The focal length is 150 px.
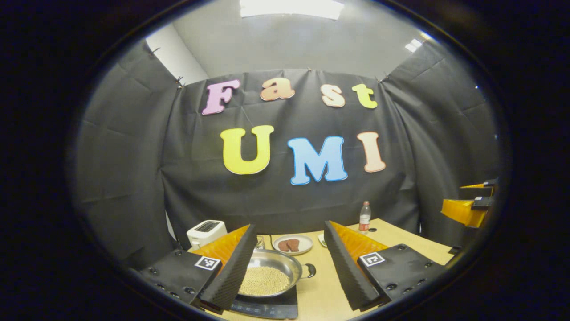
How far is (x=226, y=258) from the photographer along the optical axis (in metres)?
0.07

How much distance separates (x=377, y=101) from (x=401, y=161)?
580mm

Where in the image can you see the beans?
[263, 281]

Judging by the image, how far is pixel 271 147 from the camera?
0.91 meters

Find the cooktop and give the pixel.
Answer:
[267,306]

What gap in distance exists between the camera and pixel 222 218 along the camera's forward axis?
2.717 ft

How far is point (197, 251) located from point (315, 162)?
85.9 cm

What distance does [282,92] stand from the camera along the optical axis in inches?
39.19

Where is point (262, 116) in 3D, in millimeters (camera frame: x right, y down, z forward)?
(-160, -362, 953)

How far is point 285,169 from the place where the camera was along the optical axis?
0.88m

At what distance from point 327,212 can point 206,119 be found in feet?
3.78

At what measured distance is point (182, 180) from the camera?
818 millimetres

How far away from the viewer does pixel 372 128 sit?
898mm

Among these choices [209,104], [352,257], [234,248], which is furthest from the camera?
[209,104]

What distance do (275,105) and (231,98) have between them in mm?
377

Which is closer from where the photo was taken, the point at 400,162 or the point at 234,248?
the point at 234,248

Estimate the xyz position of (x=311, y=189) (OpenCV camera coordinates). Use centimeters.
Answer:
(15.9, 19.8, 86.2)

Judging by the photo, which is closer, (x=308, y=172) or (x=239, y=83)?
(x=308, y=172)

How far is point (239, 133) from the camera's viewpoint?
3.002 feet
